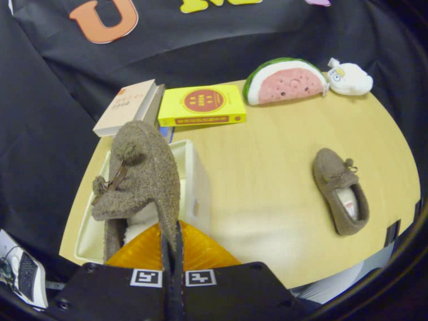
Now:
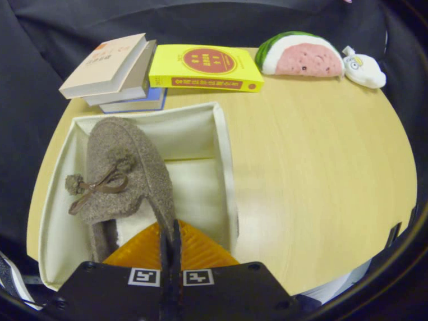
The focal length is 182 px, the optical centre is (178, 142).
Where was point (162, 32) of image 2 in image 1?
[170, 73]
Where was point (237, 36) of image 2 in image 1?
[231, 69]
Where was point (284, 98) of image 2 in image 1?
[266, 123]
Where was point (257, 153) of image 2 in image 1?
[238, 170]
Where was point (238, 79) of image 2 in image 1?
[225, 114]
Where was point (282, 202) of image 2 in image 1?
[256, 205]
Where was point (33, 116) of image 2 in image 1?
[68, 148]
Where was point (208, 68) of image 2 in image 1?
[202, 108]
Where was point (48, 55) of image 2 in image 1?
[77, 96]
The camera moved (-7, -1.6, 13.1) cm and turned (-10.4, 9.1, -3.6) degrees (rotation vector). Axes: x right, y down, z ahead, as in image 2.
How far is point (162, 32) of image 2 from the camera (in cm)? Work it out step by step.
In image 1: (170, 73)
Lens distortion: too large to triangulate
Estimated depth ≈ 58.8 cm
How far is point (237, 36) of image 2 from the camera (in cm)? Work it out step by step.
In image 1: (231, 69)
Lens distortion: too large to triangulate
Estimated depth ≈ 57.6 cm
